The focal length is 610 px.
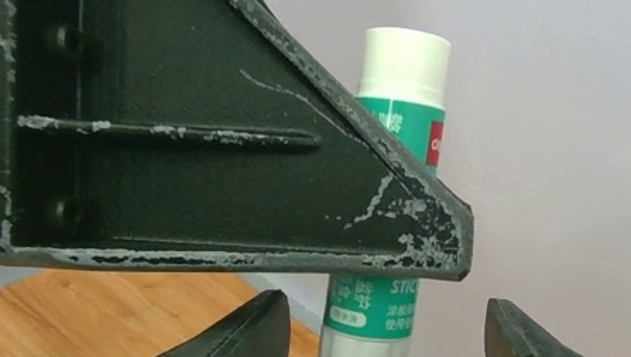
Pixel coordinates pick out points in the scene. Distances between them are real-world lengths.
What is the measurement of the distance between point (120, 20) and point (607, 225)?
16.58 inches

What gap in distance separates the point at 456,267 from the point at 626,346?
0.431 m

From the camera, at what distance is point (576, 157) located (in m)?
0.446

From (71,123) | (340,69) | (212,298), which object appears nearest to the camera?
(71,123)

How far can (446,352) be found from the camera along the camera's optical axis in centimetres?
59.8

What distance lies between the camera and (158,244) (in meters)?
0.115

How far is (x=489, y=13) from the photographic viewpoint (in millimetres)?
470

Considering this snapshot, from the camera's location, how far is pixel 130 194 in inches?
4.62

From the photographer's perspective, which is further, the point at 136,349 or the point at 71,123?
the point at 136,349

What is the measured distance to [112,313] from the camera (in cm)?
68.4

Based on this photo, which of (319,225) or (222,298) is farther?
(222,298)

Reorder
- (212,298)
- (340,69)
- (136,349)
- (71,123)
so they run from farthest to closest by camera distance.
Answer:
(212,298) → (136,349) → (340,69) → (71,123)

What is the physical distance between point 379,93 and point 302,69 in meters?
0.017

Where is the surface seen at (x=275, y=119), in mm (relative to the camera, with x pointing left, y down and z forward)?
(7, -10, 113)

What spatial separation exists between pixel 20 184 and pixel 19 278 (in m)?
0.734

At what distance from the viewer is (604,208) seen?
440 mm

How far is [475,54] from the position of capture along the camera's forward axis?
0.487 m

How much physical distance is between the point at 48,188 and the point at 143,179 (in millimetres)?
15

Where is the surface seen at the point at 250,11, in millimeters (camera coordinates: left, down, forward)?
(11, -28, 110)

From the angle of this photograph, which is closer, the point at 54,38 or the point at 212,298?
the point at 54,38

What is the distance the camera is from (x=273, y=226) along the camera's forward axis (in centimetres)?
11.4

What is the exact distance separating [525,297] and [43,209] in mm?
475

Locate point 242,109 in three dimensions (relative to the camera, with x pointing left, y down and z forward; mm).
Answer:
(13, -12, 114)
